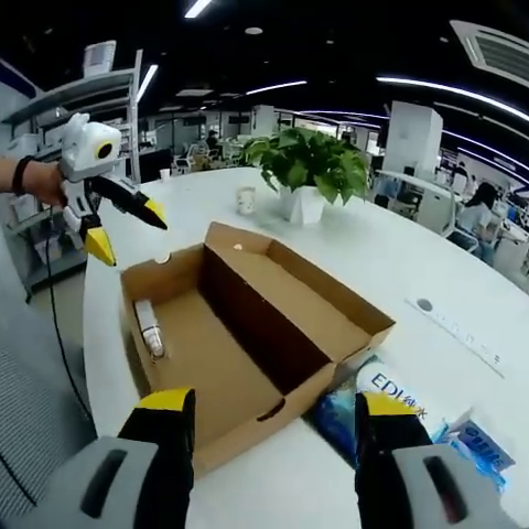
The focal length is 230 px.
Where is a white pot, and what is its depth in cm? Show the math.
Location: (302, 204)
Opposite edges: (281, 205), (323, 205)
Span in the image = 323 − 281 = 42 px
Physical span ≈ 13.2 cm
Depth = focal length × physical span ÷ span in the image = 230 × 13.2 ÷ 42 = 72.3 cm
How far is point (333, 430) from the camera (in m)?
0.206
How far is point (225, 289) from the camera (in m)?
0.348
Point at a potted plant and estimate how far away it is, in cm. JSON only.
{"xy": [316, 168], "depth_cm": 57.0}
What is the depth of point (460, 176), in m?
3.388
